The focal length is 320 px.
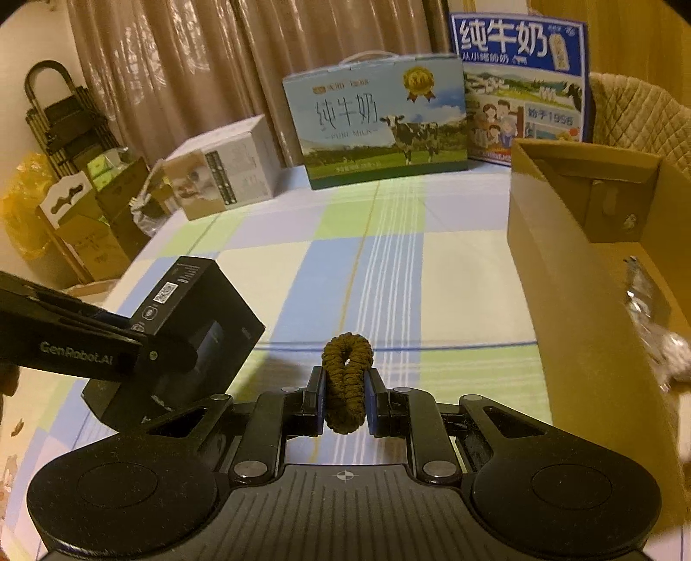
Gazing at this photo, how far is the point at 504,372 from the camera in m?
0.24

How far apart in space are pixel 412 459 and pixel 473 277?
29.5 cm

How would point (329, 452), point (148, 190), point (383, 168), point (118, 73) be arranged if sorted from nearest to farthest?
point (329, 452)
point (383, 168)
point (148, 190)
point (118, 73)

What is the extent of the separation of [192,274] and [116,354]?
0.08 meters

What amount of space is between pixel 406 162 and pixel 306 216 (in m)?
0.19

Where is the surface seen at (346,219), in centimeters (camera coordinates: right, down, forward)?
(0.1, -11.4, 45.4)

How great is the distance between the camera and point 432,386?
9.82 inches

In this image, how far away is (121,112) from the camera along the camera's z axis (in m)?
1.28

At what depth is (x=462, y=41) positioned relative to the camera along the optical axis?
376mm

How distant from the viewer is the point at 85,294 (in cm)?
106.4

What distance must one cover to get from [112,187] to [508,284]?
4.221 feet

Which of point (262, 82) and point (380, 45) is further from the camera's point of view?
point (262, 82)

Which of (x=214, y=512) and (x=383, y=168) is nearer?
(x=214, y=512)

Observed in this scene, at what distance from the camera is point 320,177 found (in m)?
0.52

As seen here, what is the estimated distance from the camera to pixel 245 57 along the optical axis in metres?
1.06

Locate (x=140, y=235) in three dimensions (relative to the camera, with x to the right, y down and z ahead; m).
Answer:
(-0.821, -0.255, 1.087)

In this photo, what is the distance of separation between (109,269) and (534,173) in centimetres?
137.7

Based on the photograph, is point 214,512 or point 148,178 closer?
point 214,512

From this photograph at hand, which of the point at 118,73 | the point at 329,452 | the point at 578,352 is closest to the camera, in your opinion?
the point at 578,352

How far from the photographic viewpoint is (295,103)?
431 millimetres

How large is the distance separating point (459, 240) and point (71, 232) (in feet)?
4.37

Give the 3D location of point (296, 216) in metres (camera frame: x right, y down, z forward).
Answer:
(-0.077, -0.129, 0.488)

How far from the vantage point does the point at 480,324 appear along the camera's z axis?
0.28 metres
